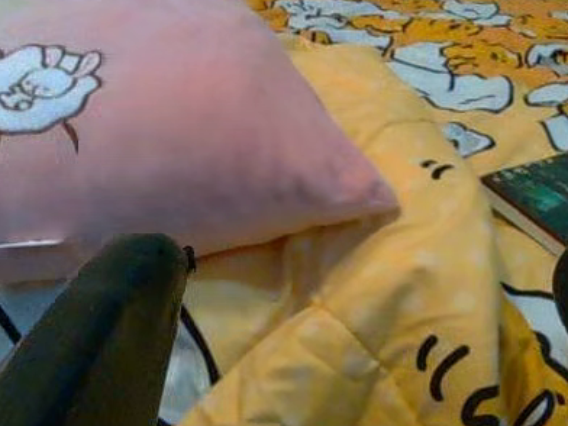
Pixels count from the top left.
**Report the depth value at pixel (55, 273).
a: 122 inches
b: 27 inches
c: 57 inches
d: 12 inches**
d

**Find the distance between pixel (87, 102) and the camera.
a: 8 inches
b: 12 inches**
b

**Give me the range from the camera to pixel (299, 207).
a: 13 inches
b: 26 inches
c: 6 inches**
a

